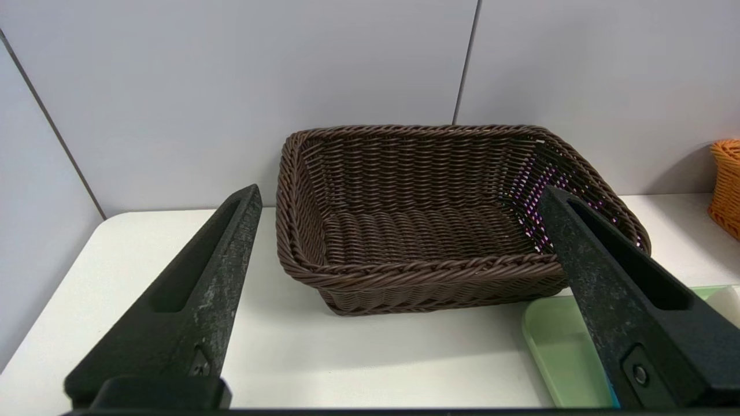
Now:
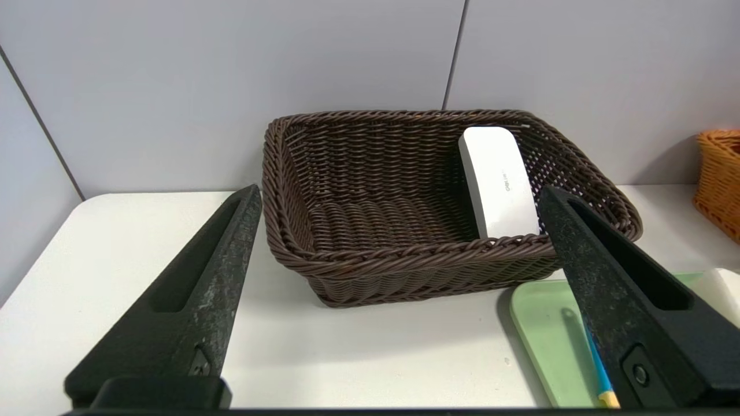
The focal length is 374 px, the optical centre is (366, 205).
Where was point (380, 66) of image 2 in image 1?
[393, 81]
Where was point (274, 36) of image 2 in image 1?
[290, 53]
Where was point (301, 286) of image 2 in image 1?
[310, 295]
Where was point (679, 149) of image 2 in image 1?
[695, 161]
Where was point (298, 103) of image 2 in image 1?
[313, 117]
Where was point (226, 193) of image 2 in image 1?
hidden
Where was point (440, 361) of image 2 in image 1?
[450, 374]
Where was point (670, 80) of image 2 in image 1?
[685, 93]
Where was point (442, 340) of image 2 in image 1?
[452, 353]
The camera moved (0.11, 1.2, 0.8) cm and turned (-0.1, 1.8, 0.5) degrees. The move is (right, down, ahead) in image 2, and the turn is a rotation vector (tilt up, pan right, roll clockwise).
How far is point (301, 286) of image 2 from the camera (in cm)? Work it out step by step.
Same point in image 1: (310, 295)
Lens distortion: small
Corrected for the turn = (310, 295) rotated by (0.1, -1.8, -0.5) degrees = (299, 295)
Disparity in y = 295 - 286 = 9 px, too small to triangulate
Depth by eye ≈ 34.9 cm
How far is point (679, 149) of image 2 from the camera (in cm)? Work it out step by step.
Same point in image 1: (695, 161)
Lens distortion: small
Corrected for the turn = (695, 161) rotated by (0.1, -1.8, -0.5) degrees = (674, 159)
Disparity in y = 159 - 149 = 10 px
Pixels from centre = 159 - 205 = -46 px
Depth = (focal length * move down - pixels from centre * move ahead) / disparity = (374 * 1.2 - (-46) * 0.8) / 10 = (448.8 - (-36.8)) / 10 = 485.6 / 10 = 48.6 cm
